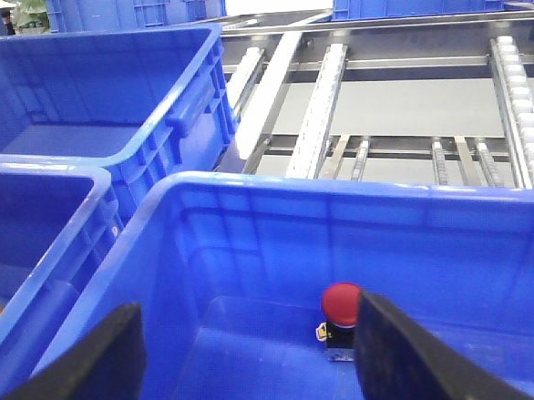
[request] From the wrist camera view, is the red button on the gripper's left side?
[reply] nope
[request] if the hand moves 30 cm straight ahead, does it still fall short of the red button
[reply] nope
